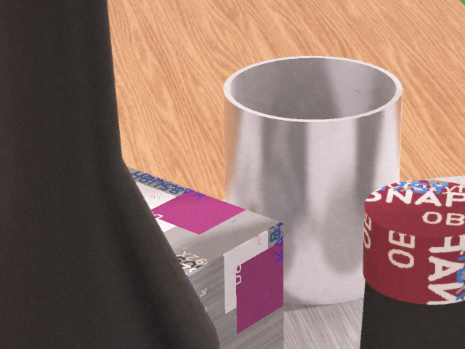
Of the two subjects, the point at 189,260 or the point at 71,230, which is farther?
the point at 189,260

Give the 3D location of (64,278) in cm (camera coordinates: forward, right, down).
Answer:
(34.1, -3.8, 2.4)

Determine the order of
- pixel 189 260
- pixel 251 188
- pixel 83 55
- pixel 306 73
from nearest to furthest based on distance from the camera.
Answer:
pixel 83 55 → pixel 189 260 → pixel 251 188 → pixel 306 73

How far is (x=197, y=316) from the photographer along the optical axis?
1.204ft

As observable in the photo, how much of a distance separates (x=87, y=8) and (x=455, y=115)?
2.708 m

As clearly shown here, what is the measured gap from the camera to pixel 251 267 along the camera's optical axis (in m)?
0.622

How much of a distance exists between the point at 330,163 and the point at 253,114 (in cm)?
4.4

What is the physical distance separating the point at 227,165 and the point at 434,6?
9.544ft

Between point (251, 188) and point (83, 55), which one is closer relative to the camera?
point (83, 55)

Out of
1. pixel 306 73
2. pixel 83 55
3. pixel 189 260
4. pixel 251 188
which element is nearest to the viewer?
pixel 83 55

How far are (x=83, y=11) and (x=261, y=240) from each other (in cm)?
30.4

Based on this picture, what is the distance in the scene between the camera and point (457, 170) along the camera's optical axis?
2.755 meters

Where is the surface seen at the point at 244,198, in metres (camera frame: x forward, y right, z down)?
(0.758, 0.006, 0.012)

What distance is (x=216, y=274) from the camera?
0.604m

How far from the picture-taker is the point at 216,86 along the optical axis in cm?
315.7

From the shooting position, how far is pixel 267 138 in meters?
0.733

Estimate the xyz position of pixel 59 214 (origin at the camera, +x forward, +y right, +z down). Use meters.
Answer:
(0.340, -0.039, 0.009)

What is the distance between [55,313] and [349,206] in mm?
416

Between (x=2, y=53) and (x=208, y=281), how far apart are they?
283 mm

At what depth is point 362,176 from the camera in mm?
741

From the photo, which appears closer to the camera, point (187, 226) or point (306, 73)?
point (187, 226)

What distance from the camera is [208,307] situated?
606mm

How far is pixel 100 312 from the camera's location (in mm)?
343
